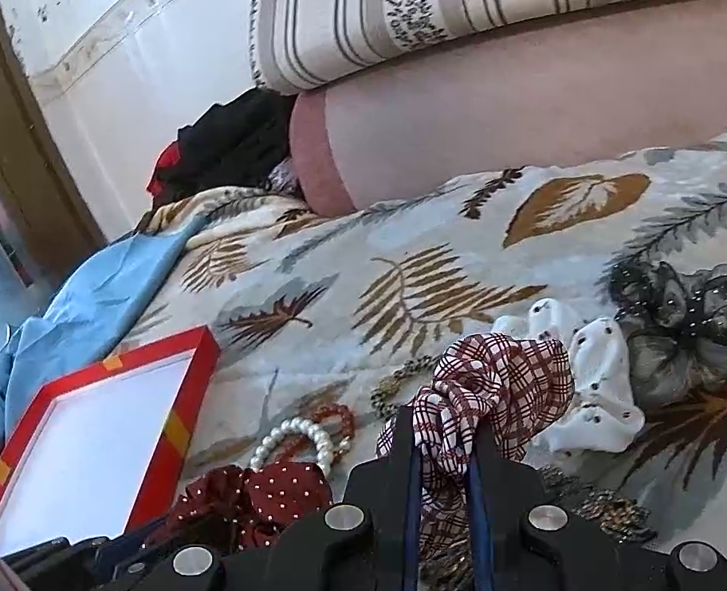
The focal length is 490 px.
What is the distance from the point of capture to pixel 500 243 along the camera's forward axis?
0.42 metres

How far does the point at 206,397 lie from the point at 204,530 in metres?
0.24

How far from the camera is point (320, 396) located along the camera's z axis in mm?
350

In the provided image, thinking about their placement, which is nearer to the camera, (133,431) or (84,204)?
(133,431)

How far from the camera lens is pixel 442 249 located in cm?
45.7

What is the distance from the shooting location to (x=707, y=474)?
0.572 feet

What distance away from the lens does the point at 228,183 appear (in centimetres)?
82.4

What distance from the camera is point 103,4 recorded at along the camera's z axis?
0.97 metres

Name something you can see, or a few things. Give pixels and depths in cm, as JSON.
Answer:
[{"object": "grey-black scrunchie", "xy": [692, 318], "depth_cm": 20.7}, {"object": "plaid scrunchie", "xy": [508, 382], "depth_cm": 12.8}]

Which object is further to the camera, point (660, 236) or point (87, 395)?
point (87, 395)

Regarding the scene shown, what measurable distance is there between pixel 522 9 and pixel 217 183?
0.59m

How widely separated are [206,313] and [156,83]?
80.7 cm

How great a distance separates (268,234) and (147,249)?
0.861 feet

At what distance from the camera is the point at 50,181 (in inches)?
46.16

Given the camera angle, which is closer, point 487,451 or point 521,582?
point 521,582

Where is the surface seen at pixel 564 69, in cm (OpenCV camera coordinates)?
(23.2, -27.2, 50.3)

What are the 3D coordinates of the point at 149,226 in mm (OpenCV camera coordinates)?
(-416, -129, 876)

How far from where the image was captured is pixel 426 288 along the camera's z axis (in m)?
0.41
